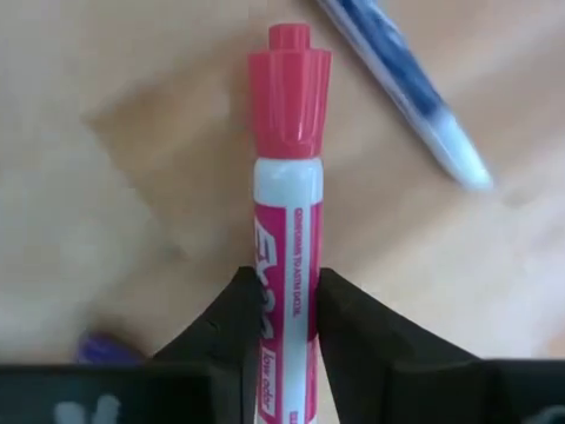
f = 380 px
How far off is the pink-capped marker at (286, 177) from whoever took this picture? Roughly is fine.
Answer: About 8 centimetres.
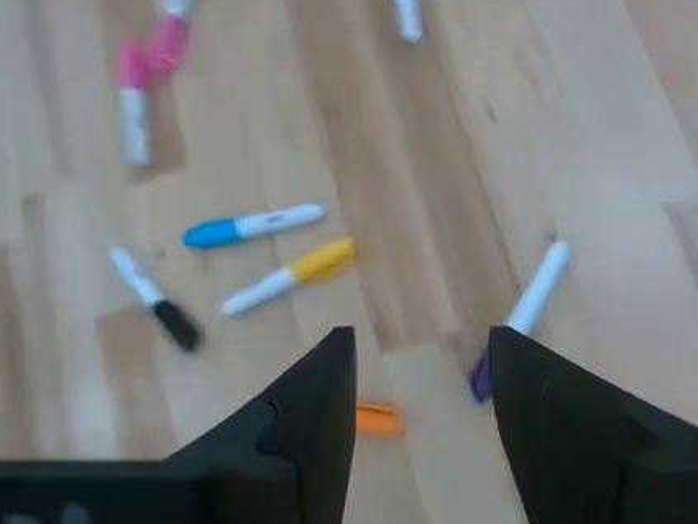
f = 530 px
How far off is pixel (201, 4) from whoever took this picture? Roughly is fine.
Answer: About 35 centimetres.
